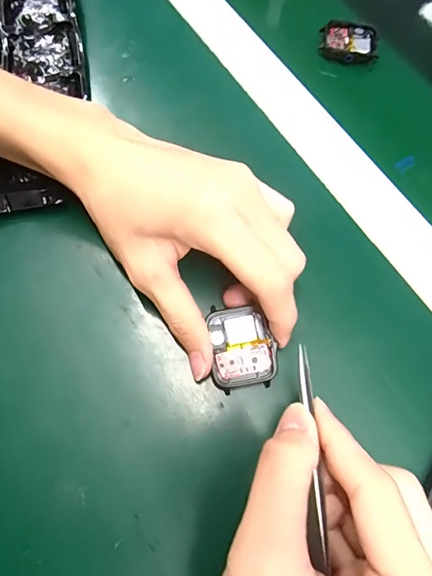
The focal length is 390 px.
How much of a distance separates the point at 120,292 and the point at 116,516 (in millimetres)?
119

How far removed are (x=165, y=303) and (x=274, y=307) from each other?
58 millimetres

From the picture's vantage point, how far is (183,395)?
0.712 feet

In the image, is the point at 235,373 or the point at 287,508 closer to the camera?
the point at 287,508

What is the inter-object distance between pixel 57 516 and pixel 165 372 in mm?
88

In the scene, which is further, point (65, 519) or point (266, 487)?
point (65, 519)

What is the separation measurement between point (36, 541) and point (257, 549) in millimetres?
124

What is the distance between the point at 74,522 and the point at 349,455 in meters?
0.140

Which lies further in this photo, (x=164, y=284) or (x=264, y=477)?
(x=164, y=284)

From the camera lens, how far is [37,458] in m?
0.203

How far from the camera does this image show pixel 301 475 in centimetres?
15.1

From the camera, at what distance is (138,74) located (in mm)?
303

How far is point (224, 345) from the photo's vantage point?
218mm

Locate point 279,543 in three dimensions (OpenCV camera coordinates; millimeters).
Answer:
(22, 88, 134)

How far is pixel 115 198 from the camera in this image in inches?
8.07

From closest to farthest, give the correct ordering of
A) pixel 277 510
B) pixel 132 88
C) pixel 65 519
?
pixel 277 510, pixel 65 519, pixel 132 88

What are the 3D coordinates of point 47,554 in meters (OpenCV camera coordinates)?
(-0.082, 0.130, 0.190)

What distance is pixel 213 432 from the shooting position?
211 mm

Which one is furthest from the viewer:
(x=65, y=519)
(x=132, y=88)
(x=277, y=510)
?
(x=132, y=88)

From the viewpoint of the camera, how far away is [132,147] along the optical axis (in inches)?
8.47

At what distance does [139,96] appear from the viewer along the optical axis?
300 mm

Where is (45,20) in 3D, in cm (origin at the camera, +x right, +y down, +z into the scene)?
(-13.4, -21.0, 30.6)
